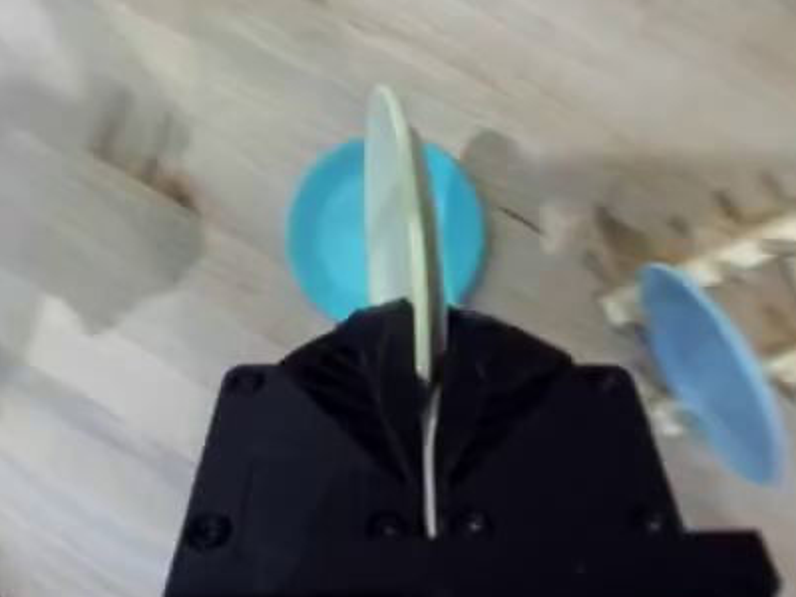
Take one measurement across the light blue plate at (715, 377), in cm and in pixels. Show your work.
True size: about 10.9 cm
Edge pixels: (649, 267), (777, 481)
Size in pixels = sqrt((777 - 649)^2 + (481 - 267)^2) = 249 px
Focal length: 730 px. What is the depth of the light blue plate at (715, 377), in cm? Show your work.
Distance from the camera = focal length * true size / size in pixels = 730 * 10.9 / 249 = 32.0 cm
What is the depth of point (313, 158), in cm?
42.8
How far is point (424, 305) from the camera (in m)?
0.18
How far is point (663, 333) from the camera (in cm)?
37.9
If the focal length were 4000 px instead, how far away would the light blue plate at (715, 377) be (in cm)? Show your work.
Distance from the camera = focal length * true size / size in pixels = 4000 * 10.9 / 249 = 175.1 cm
